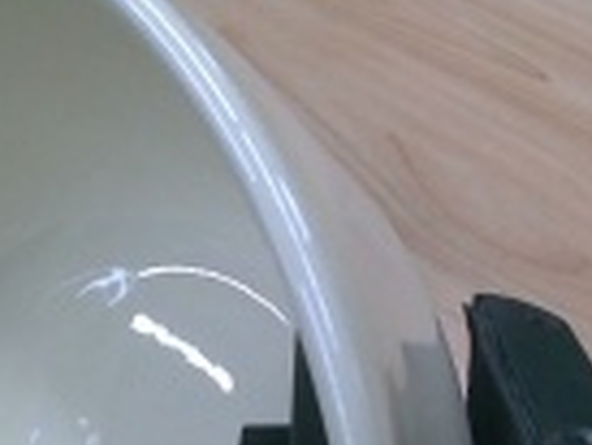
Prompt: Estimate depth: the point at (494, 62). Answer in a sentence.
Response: Measured from the camera, the point at (494, 62) is 370mm away.

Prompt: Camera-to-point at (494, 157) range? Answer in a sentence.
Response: The camera is separated from the point at (494, 157) by 336mm.

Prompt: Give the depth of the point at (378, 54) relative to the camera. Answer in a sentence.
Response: From the viewpoint of this photo, the point at (378, 54) is 395mm away.

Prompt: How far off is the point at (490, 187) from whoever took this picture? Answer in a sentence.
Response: From where the picture was taken, the point at (490, 187) is about 326mm away.

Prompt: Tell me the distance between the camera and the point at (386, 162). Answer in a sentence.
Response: From the look of it, the point at (386, 162) is 349mm from the camera.

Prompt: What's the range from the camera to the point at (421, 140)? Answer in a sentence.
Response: From the lens, the point at (421, 140) is about 353mm away.

